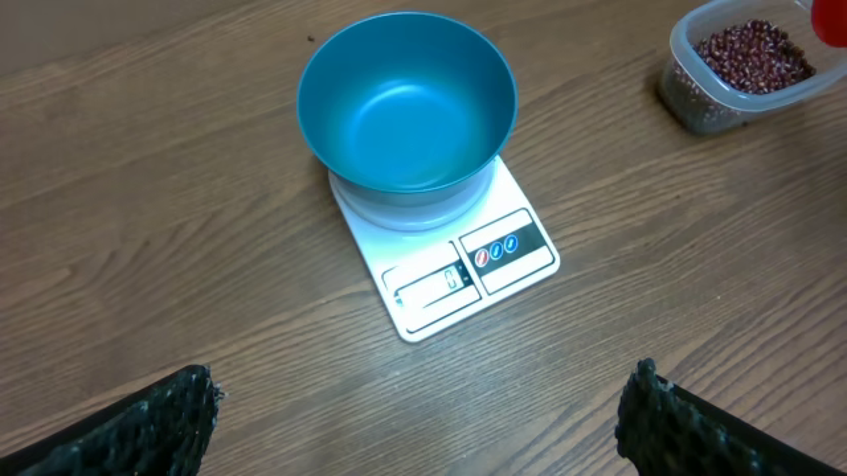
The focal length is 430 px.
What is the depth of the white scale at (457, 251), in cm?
38.0
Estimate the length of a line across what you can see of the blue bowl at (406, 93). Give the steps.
True size ≈ 16.6 cm
Opposite edges: (298, 102), (516, 102)
Size in the image = 516 − 298 = 218 px
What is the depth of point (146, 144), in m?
0.429
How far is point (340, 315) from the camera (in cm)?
36.6
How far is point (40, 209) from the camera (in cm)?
40.2
